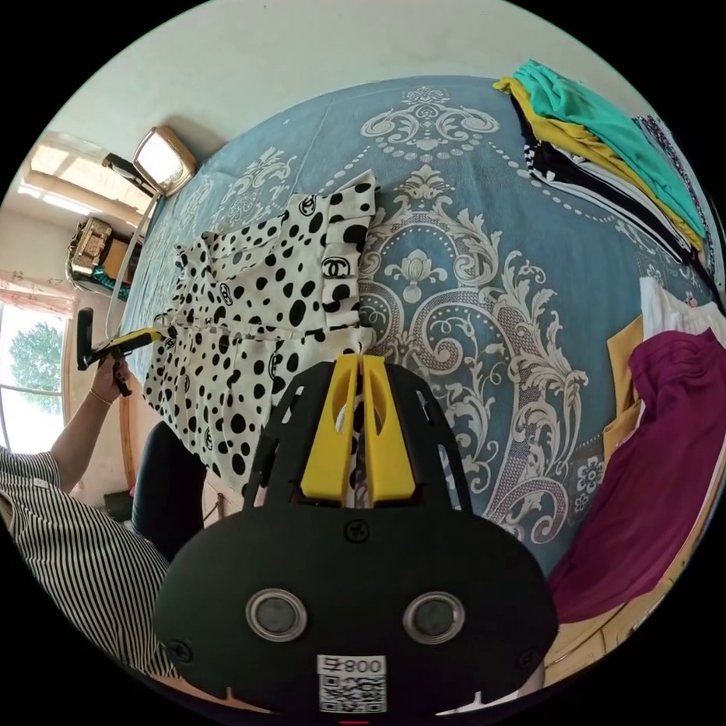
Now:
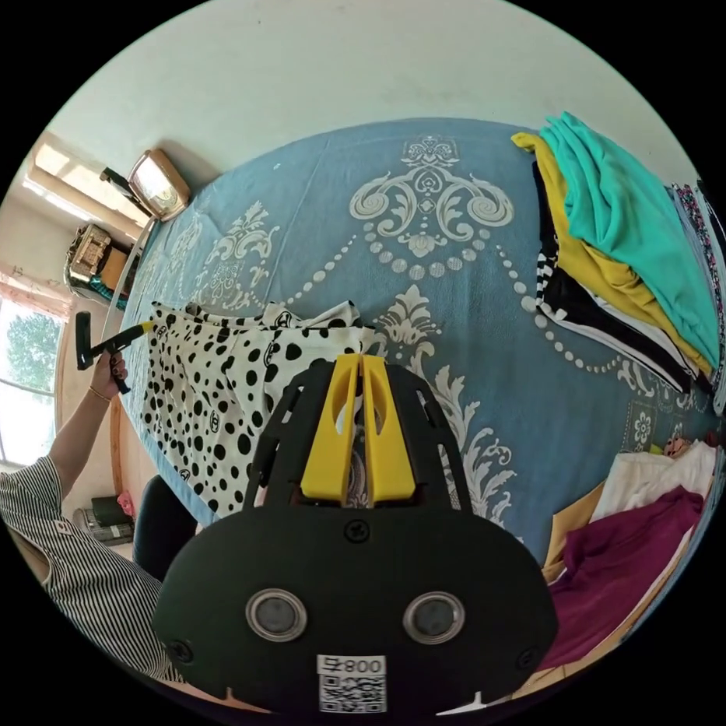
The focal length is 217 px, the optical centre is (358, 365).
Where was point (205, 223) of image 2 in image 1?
[217, 178]
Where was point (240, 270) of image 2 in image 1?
[259, 194]
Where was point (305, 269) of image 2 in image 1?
[325, 174]
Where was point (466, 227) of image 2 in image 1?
[462, 133]
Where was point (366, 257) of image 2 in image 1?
[381, 155]
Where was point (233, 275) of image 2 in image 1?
[252, 199]
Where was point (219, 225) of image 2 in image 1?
[233, 173]
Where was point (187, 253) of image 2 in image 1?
[199, 206]
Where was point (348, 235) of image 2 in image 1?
[362, 147]
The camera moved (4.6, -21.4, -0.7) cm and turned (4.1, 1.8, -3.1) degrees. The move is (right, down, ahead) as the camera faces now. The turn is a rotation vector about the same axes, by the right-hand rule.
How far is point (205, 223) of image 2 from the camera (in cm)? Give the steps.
In image 1: (217, 178)
Lens distortion: too large to triangulate
Depth by eye ≈ 67.4 cm
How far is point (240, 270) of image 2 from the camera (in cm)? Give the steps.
In image 1: (259, 194)
Lens distortion: too large to triangulate
Depth by eye ≈ 50.5 cm
